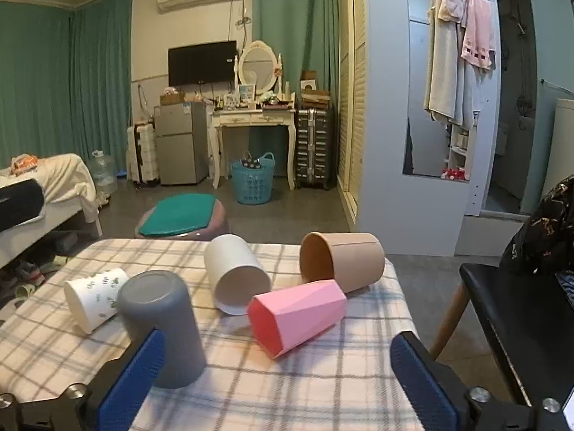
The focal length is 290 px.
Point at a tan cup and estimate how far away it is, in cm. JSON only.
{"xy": [351, 260], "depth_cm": 34.2}
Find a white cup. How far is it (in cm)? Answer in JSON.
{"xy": [90, 299], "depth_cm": 29.1}
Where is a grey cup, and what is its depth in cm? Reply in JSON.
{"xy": [154, 299], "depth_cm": 22.0}
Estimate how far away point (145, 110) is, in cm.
275.7
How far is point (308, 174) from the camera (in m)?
2.484
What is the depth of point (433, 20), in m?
0.924
